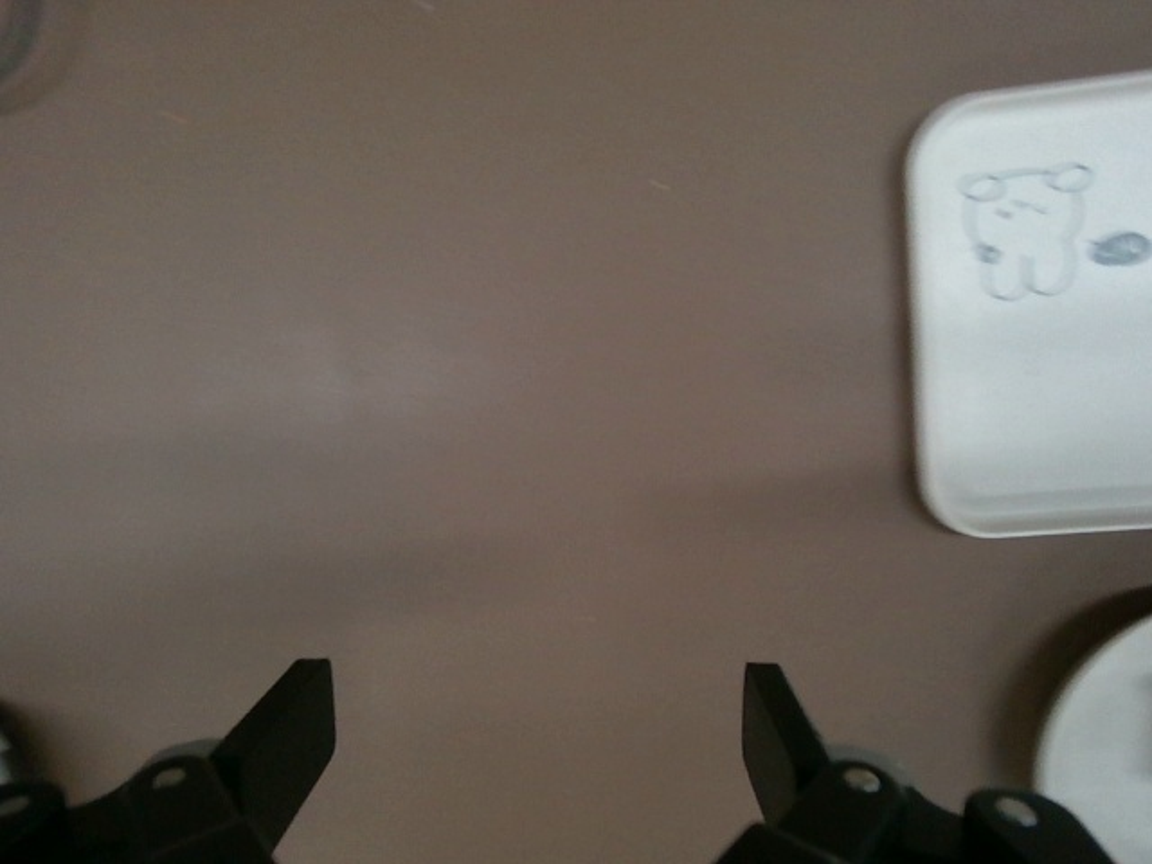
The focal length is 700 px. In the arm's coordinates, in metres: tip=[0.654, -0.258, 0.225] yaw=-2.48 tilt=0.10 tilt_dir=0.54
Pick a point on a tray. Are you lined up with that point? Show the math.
Tray: at (1030, 179)
Spot straight below the gripper: (605, 519)
Gap right in the image ≈ 0.215 m
Gap up in the image ≈ 0.171 m
Image right, in the arm's axes = (cos(yaw), sin(yaw)) = (cos(-2.48), sin(-2.48)) = (-0.789, -0.614)
Image up, in the arm's axes = (-sin(yaw), cos(yaw)) = (0.614, -0.789)
Move = gap right · image right + gap up · image up = 0.215 · (-0.789, -0.614) + 0.171 · (0.614, -0.789) = (-0.065, -0.267) m
New position = tip + move = (0.654, -0.258) + (-0.065, -0.267) = (0.589, -0.525) m
Distance to move = √((-0.065)² + (-0.267)²) = 0.275 m
Lined up (within 0.02 m)? 0.275 ≥ 0.02, so no
